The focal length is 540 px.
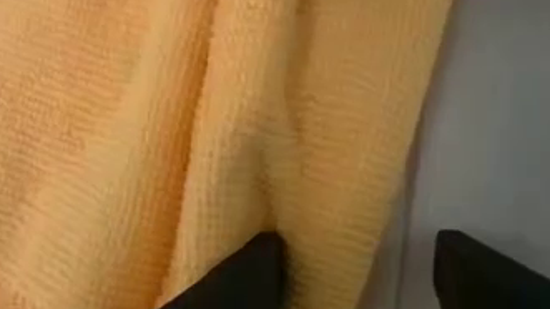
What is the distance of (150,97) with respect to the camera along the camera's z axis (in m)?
0.111

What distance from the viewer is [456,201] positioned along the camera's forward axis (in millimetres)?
102

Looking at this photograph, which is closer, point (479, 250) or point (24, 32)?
point (479, 250)

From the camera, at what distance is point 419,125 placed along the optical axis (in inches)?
4.17

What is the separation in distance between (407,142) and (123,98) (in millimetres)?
60

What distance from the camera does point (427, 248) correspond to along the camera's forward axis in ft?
0.341

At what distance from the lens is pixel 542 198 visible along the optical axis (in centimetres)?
9.5

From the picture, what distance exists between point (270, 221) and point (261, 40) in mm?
36

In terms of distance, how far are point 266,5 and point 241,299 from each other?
0.058 meters

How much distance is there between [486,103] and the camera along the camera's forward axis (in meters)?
0.101

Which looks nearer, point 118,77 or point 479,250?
point 479,250

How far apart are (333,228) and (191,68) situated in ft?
0.141

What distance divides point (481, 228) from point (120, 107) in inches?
3.03

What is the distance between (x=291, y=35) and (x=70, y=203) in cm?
5.8

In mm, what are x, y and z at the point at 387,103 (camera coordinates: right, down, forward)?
(22, -10, 104)

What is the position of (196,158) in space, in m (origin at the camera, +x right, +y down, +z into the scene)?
(-0.015, 0.001, 0.107)

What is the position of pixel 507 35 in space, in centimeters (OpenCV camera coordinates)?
(4.4, -2.3, 10.0)

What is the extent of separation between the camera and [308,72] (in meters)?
0.108

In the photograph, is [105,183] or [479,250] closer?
[479,250]

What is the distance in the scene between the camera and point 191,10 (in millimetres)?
111

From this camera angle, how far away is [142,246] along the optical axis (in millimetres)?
111
